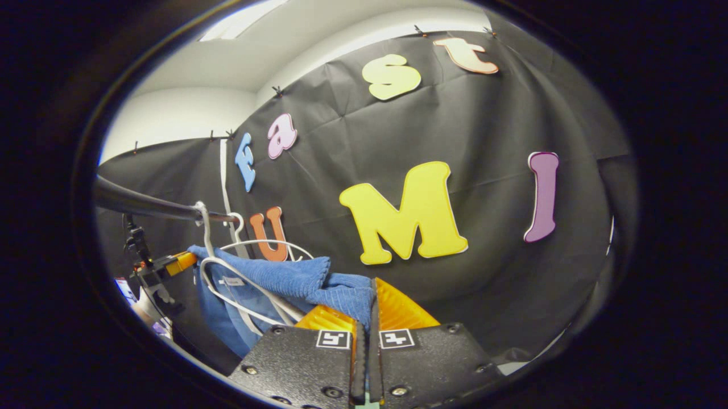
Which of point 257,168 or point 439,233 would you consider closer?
point 439,233

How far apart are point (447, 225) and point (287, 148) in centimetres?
71.7

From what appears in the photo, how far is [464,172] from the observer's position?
1.418 ft

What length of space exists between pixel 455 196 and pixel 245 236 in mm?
1111

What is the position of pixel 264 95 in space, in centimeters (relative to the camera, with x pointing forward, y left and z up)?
(130.2, 105.8, 134.2)

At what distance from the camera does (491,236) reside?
1.339 ft

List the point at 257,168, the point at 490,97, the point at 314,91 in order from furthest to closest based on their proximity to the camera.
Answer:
1. the point at 257,168
2. the point at 314,91
3. the point at 490,97

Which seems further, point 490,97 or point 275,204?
point 275,204

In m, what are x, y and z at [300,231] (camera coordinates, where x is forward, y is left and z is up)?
(0.704, 0.267, -0.105)

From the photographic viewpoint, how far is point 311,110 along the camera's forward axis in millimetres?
650

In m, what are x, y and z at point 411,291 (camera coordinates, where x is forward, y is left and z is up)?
(0.525, -0.150, -0.306)

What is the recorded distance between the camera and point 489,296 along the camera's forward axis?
1.394ft

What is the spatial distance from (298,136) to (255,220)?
1.827ft

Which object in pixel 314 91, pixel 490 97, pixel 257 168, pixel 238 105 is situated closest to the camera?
pixel 490 97

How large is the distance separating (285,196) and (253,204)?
0.291m

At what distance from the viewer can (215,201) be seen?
2.792 ft

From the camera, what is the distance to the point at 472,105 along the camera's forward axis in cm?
39.0

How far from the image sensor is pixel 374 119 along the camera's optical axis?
0.546m

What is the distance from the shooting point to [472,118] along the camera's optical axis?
0.400 m

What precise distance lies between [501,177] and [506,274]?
332mm

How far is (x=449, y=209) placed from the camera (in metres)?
0.455

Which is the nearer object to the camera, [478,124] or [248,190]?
[478,124]

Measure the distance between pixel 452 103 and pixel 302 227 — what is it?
0.744m
